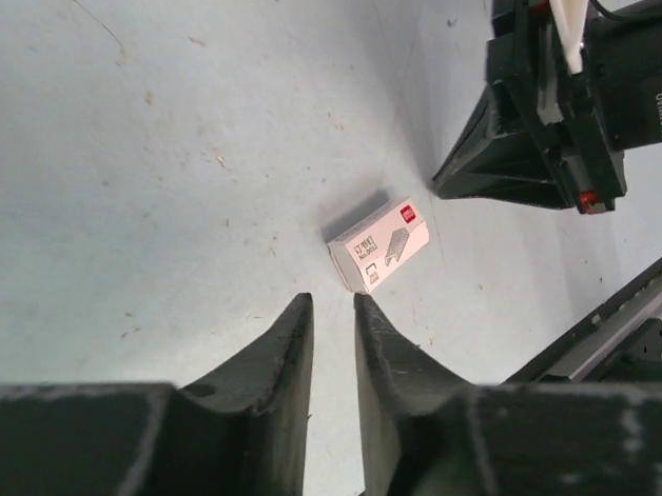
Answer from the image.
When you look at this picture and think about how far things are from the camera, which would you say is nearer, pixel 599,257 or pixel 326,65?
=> Going with pixel 326,65.
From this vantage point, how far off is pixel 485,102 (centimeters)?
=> I'd estimate 22.7 cm.
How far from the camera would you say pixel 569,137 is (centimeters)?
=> Pixel 569,137 sits about 19.1 cm away.
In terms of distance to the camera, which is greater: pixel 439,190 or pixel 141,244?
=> Pixel 439,190 is further away.
